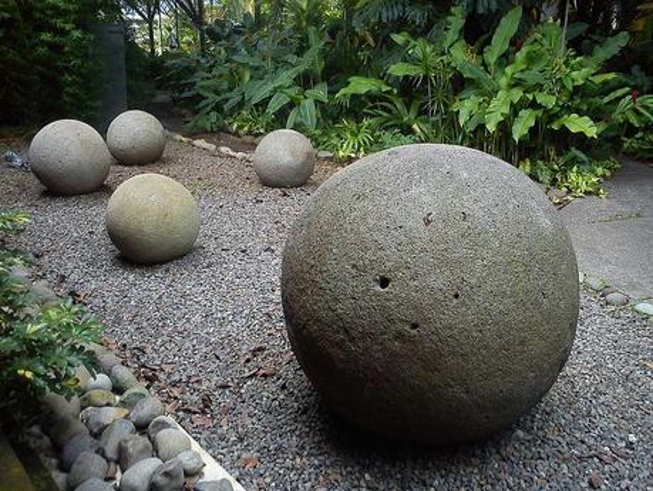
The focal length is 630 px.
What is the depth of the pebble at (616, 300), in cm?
417.2
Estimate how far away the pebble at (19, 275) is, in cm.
453.9
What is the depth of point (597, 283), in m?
4.41
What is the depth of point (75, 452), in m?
2.62
